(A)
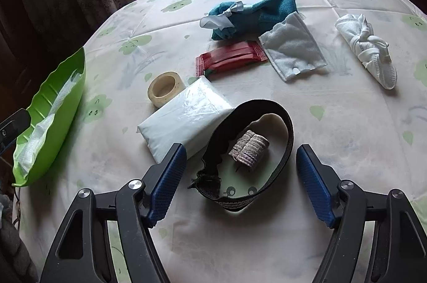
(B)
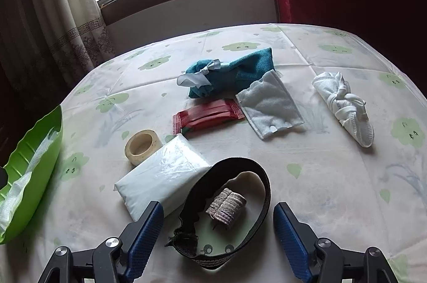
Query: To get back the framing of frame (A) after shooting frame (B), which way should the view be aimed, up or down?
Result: down
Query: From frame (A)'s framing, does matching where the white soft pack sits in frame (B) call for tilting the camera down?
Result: no
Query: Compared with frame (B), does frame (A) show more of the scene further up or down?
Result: down
